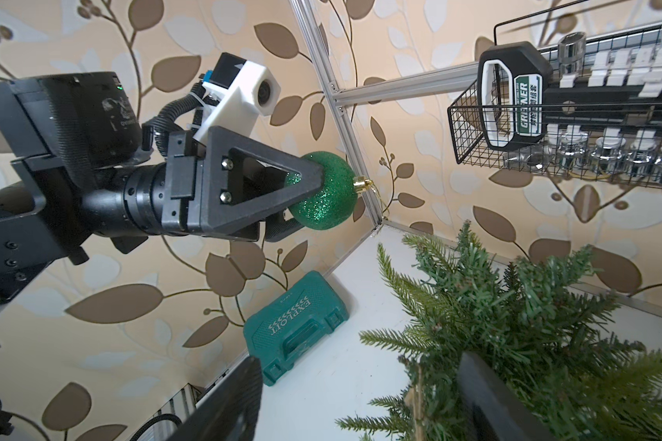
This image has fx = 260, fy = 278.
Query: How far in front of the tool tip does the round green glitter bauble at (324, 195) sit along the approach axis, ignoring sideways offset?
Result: ~10.7cm
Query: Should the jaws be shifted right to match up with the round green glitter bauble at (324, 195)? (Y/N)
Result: N
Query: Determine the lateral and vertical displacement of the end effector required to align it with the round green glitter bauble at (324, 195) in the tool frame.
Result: 2.2cm left, 2.3cm up
